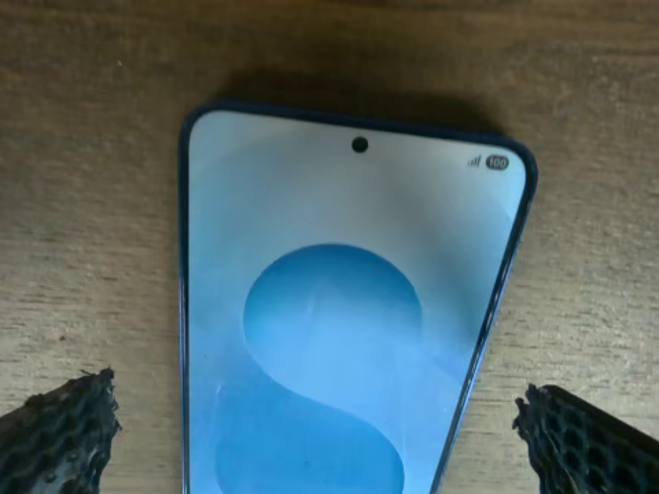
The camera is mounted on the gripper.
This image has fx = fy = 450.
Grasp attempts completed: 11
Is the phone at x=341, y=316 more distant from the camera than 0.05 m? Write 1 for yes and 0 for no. 1
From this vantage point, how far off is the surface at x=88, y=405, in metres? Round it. 0.09
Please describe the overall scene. The view looks down at a smartphone lying face up on a wood-grained surface, with its screen lit and showing a blue curved design. The tips of two dark, textured gripper fingers enter from the lower left and lower right. No other objects are apparent on the surface.
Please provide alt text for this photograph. A smartphone with a lit blue display lies on a brown wooden surface between two dark gripper fingers.
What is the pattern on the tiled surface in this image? The surface is not tiled; it appears to be brown wood with a visible grain.
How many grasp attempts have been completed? A total of 11 grasp attempts have been completed.
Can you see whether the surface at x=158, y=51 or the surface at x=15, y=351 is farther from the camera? surface at x=15, y=351
